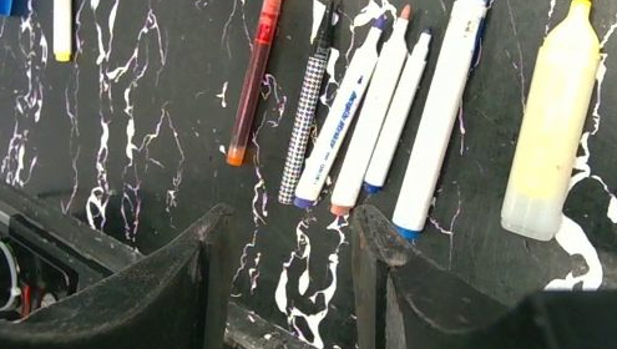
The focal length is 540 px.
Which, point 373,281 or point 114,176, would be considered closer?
point 373,281

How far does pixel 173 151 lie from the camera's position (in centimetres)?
37.8

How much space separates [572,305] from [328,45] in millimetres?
267

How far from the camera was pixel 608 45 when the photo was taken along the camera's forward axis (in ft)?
0.696

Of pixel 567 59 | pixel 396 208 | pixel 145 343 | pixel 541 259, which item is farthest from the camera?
pixel 396 208

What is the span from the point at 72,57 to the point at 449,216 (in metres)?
0.341

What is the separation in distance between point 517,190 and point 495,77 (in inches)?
2.06

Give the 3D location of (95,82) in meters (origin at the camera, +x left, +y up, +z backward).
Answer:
(0.169, 0.073, -0.428)

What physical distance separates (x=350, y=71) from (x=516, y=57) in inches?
3.17

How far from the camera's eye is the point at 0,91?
1.722 feet

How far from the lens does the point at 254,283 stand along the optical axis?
34.2 cm

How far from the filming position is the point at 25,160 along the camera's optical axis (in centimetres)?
50.7

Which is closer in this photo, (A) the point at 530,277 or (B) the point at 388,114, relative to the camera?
(A) the point at 530,277

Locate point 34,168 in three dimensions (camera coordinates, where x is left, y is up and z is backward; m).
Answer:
(0.251, 0.005, -0.498)

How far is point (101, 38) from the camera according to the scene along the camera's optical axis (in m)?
0.417

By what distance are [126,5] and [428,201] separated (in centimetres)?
27.3

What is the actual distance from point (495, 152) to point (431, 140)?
29 mm

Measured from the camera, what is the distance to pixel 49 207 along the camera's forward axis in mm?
490

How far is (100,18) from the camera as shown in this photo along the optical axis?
417 mm

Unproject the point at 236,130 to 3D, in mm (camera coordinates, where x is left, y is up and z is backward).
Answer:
(44, 27, -328)

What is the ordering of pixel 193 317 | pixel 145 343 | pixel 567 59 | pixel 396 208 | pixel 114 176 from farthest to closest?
pixel 114 176, pixel 396 208, pixel 567 59, pixel 193 317, pixel 145 343

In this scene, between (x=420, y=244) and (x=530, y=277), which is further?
(x=420, y=244)

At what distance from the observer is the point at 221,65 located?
343mm
